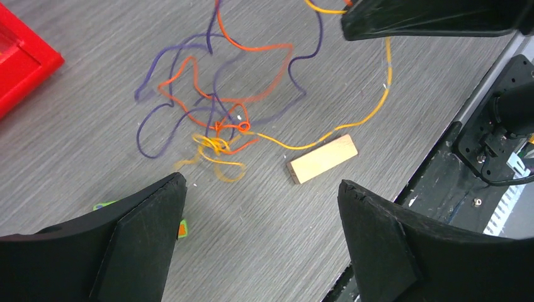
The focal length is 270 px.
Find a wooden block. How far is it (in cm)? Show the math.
Pixel: (330, 154)
Edges: (317, 148), (327, 169)
Span in pixels = √((327 − 317)² + (169 − 148)²) = 23 px
Actual span ≈ 2.5 cm
Depth = focal length × actual span / span in pixels = 270 × 2.5 / 23 = 29.3 cm
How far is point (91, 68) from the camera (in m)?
0.253
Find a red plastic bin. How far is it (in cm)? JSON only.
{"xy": [30, 60], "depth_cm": 20.8}
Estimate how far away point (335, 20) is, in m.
0.330
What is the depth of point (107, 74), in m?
0.256
